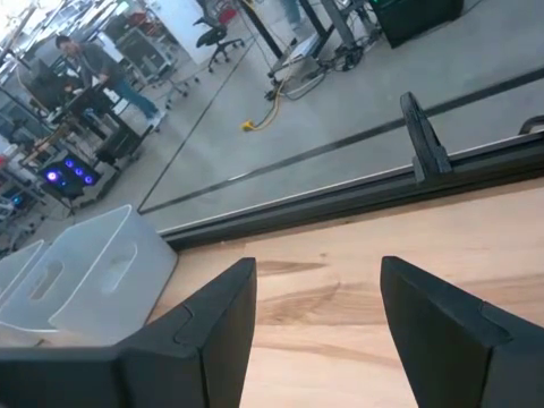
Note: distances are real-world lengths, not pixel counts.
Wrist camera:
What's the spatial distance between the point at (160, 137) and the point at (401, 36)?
Approximately 113.7 in.
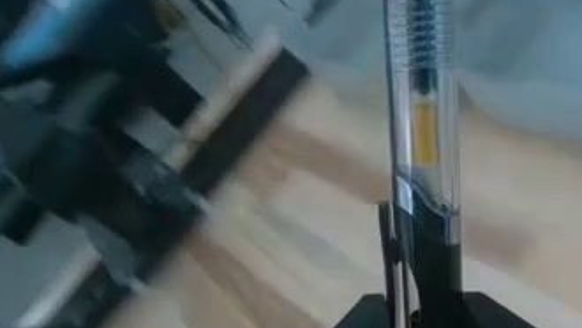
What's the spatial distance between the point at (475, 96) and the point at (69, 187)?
Approximately 15.0 in.
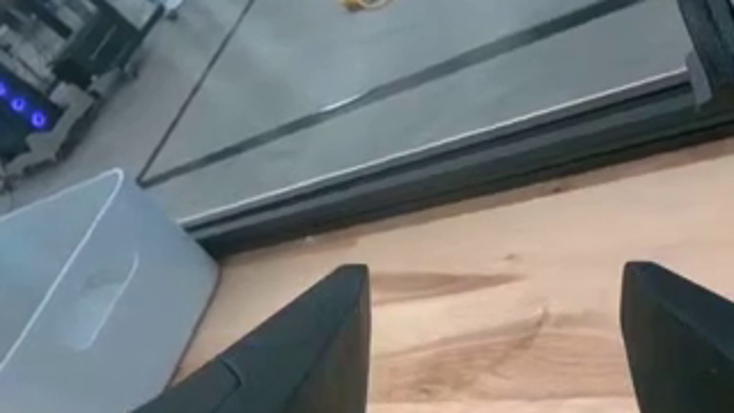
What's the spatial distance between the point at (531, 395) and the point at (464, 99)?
Approximately 72.3 in.
